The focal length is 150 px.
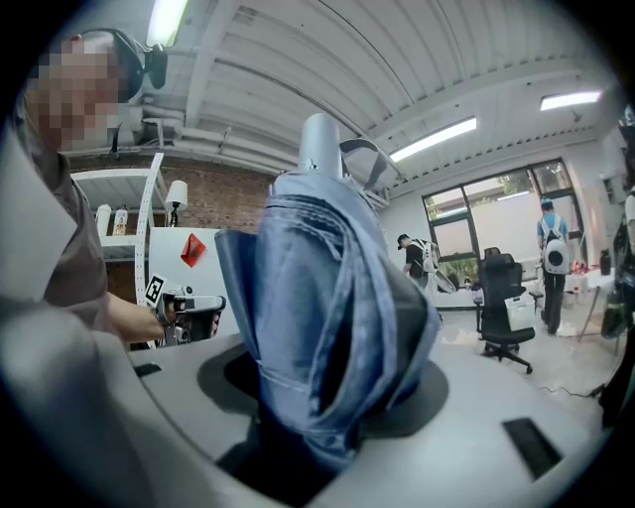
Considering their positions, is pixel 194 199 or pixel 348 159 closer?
pixel 194 199

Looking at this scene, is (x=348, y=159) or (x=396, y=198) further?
(x=396, y=198)

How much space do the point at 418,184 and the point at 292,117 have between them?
2.909 metres

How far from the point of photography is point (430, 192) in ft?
9.340

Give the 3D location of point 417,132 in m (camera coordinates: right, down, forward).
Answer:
(1.367, -1.724, 1.559)

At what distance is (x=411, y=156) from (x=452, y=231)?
186.9cm

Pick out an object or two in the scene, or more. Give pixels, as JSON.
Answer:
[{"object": "umbrella", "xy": [317, 299]}]

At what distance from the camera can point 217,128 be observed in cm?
109.7

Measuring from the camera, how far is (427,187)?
2836 mm

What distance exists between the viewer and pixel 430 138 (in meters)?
1.284

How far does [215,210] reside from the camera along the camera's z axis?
1.360 meters

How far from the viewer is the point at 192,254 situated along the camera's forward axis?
2.378 ft

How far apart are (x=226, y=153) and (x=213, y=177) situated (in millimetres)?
311

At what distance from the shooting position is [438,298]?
264.5 cm

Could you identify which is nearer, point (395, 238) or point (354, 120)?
point (354, 120)

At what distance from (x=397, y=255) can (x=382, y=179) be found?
1.780m

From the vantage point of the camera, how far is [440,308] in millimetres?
2596

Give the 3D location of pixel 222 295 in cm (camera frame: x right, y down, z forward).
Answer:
(-60.1, 25.4, 80.9)
